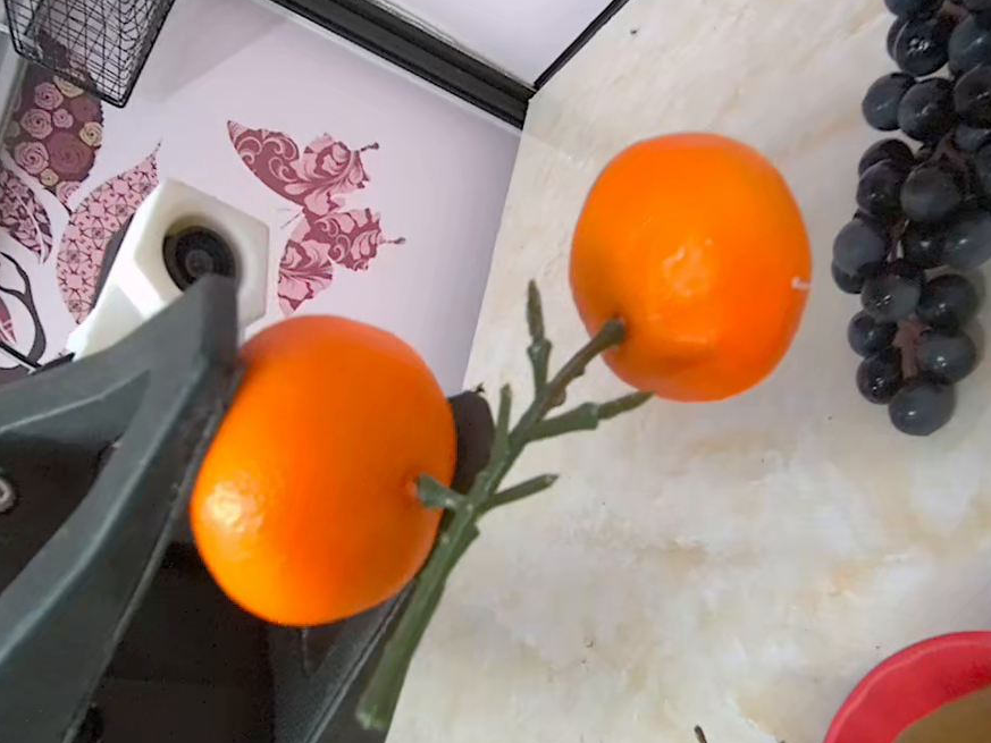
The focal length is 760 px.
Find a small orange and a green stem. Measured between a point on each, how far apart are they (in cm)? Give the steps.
Small orange: pixel (690, 233), depth ≈ 12.1 cm
Green stem: pixel (471, 503), depth ≈ 11.4 cm
Offset in the image plane ≈ 5.3 cm
Depth offset = 12.1 - 11.4 = 0.7 cm
Distance = sqrt(offset in the image plane^2 + depth offset^2) = sqrt(5.3^2 + 0.7^2) = 5.3 cm
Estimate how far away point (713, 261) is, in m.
0.121
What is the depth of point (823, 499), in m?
0.305
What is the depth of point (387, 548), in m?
0.105
